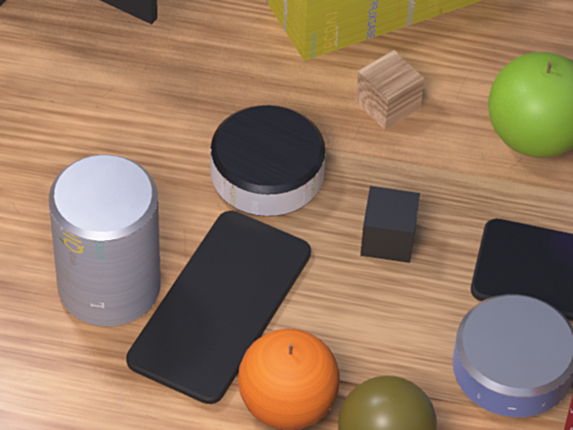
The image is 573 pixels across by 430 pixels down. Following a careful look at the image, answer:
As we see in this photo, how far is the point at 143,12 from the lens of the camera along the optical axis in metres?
1.519

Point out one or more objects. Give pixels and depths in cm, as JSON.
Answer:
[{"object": "can", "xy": [106, 239], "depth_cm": 137.8}]

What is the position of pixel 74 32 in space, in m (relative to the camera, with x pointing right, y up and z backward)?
(-0.168, 0.144, -1.633)

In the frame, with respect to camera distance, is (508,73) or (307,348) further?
(508,73)

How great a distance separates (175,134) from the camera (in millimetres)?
1573

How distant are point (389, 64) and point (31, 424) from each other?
39.5 centimetres

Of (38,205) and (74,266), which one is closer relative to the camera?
(74,266)

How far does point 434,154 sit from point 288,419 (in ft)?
0.940

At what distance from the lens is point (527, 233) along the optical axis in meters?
1.512

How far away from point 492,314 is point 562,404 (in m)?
0.079

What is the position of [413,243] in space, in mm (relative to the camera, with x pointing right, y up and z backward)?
(93, -21, -1514)

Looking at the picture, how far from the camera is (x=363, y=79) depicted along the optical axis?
5.150ft

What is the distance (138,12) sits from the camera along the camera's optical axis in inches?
59.95

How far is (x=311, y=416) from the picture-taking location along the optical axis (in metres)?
1.380

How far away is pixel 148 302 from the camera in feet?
4.788

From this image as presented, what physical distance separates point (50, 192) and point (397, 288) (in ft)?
0.870

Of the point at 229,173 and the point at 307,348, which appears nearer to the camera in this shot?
the point at 307,348

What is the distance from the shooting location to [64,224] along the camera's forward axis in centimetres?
138.3
